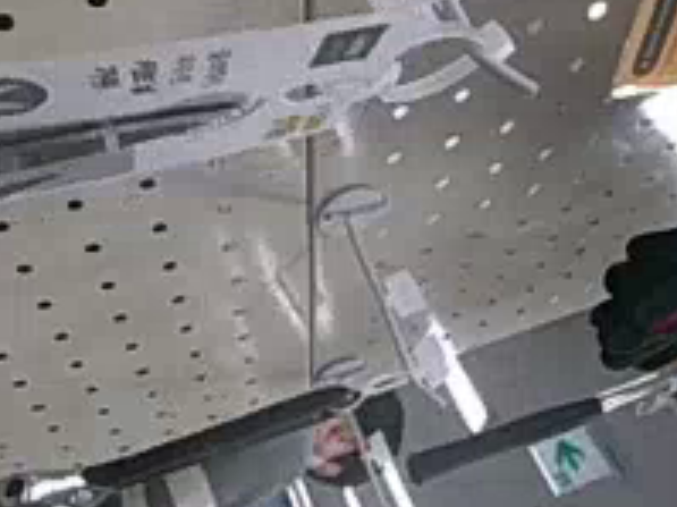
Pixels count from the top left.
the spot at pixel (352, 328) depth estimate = 452 mm
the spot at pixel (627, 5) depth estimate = 315 mm
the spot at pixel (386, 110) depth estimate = 307 mm
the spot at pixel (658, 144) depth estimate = 421 mm
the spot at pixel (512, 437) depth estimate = 495 mm
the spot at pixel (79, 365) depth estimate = 368 mm
